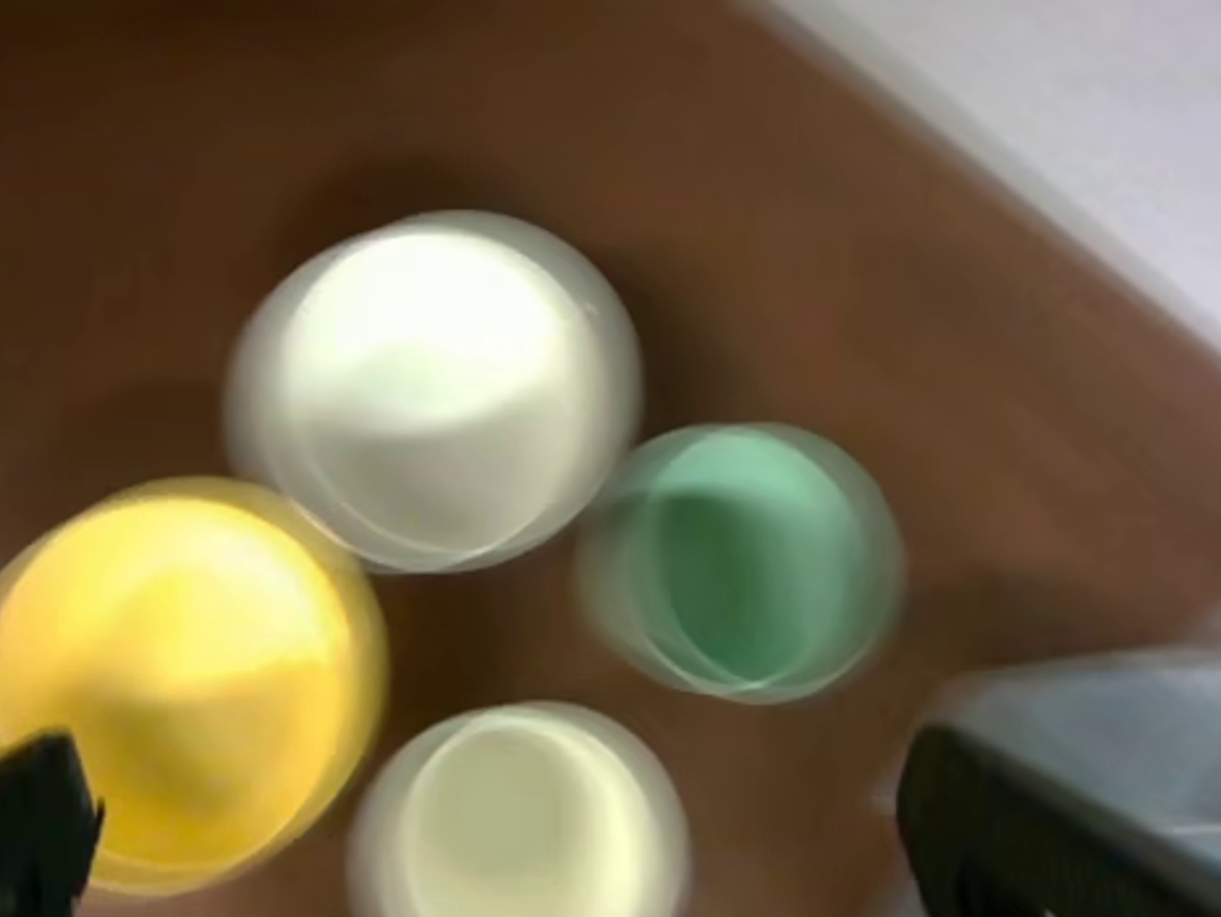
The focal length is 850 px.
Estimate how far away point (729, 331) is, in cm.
36.2
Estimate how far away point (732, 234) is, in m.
0.37
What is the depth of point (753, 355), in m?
0.36
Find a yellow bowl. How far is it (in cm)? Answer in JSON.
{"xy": [174, 632], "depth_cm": 30.7}
